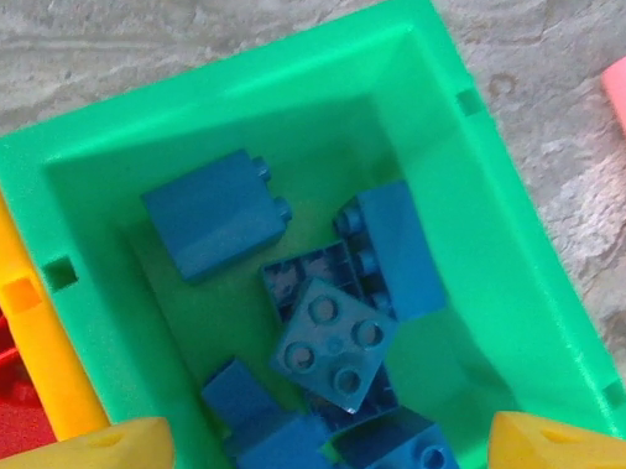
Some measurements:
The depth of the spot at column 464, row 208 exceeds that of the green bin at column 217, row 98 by 2.4 cm.
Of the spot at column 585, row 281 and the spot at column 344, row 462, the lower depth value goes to the spot at column 344, row 462.
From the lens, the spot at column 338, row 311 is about 15.0 cm away.
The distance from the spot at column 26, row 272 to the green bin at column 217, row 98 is 6.0 cm.
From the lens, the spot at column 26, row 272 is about 11.0 cm away.
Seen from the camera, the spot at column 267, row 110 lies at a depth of 14.1 cm.
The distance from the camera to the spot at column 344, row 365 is 14.9 cm.
